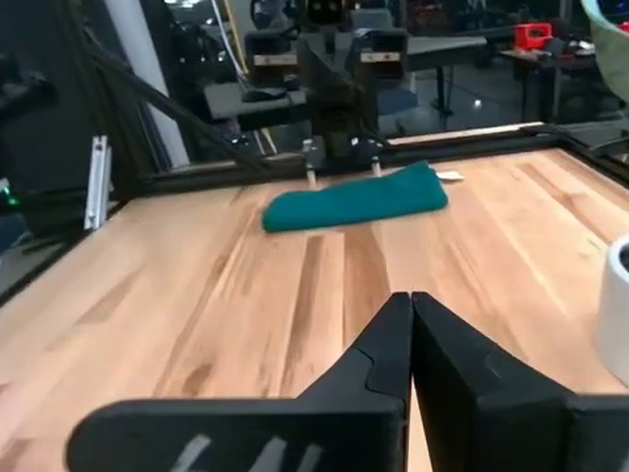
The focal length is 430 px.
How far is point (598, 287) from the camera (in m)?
0.36
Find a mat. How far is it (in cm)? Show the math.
Location: (359, 205)
Edge pixels: (263, 216), (441, 183)
Size in pixels = sqrt((441 - 263)^2 + (216 - 183)^2) = 181 px
Real size: about 24.3 cm
Distance = focal length * real size / size in pixels = 430 * 24.3 / 181 = 57.7 cm
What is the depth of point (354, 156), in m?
0.70
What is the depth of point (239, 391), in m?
0.30
